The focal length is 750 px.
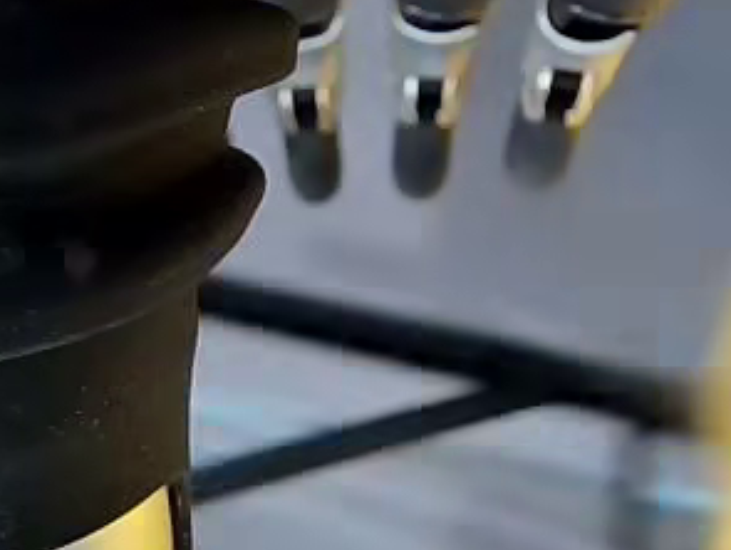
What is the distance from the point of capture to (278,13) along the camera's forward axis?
2.79 inches

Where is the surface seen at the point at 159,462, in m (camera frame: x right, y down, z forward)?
(-0.024, 0.022, 0.086)

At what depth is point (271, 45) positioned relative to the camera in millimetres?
69

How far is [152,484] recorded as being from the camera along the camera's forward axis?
86 millimetres

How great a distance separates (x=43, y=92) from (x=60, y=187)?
0.010m

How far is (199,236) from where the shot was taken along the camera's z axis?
0.068m

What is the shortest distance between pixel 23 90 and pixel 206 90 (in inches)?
0.64

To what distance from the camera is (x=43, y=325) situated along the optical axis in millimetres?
60

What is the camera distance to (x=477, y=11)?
13.7 centimetres

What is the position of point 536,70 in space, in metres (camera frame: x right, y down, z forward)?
(0.033, -0.040, 0.149)

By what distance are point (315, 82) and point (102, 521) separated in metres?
0.096

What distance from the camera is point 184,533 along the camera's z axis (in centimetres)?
10.1

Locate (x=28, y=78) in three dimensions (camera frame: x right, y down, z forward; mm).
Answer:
(-23, -13, 50)

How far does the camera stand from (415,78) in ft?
0.522

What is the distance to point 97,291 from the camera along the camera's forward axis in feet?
0.202
